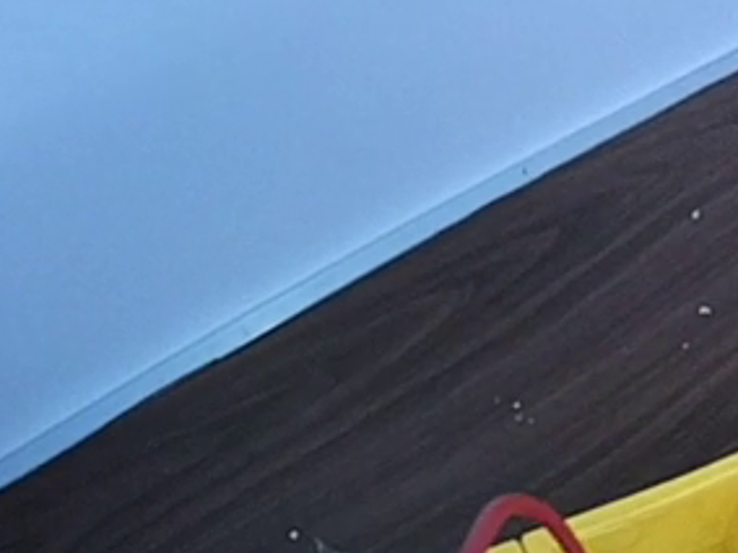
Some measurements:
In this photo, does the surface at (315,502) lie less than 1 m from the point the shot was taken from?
yes
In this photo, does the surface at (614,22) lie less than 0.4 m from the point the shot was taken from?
no
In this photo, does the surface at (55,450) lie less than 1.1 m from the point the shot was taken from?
yes
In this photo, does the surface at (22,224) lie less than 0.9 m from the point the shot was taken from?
yes
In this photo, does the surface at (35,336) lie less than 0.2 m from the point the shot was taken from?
no
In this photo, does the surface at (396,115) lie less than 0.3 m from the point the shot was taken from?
no
